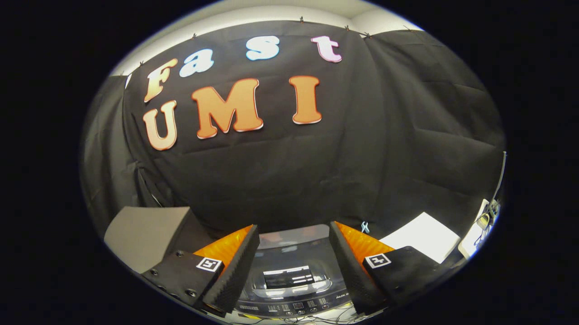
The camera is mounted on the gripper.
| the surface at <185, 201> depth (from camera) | 0.872m |
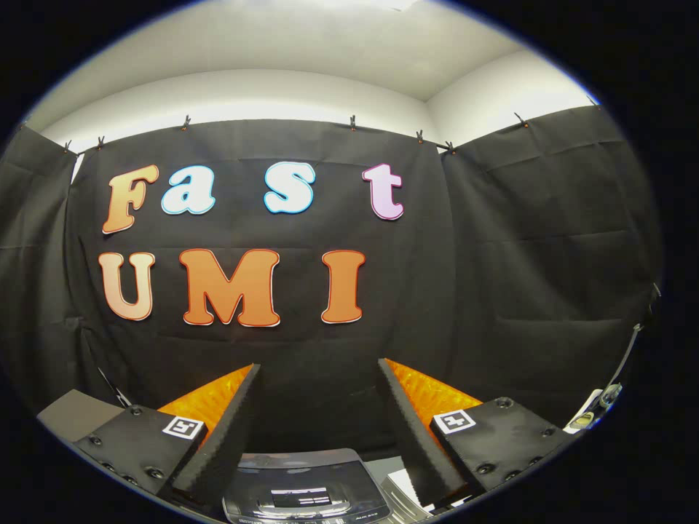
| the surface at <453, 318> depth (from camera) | 0.992m |
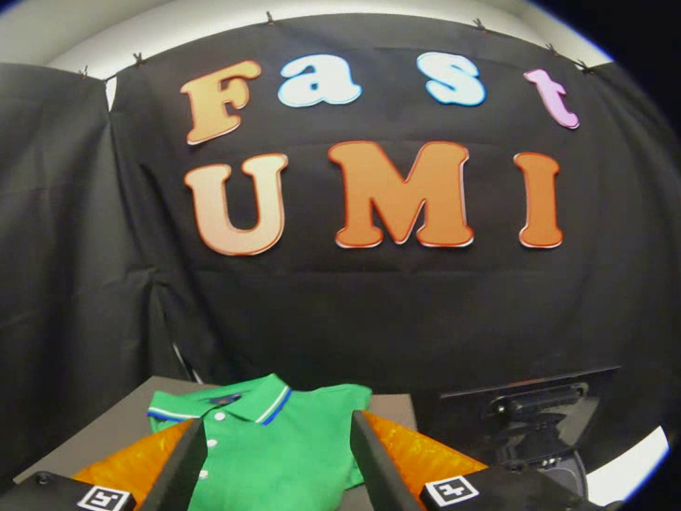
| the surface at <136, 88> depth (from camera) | 0.823m |
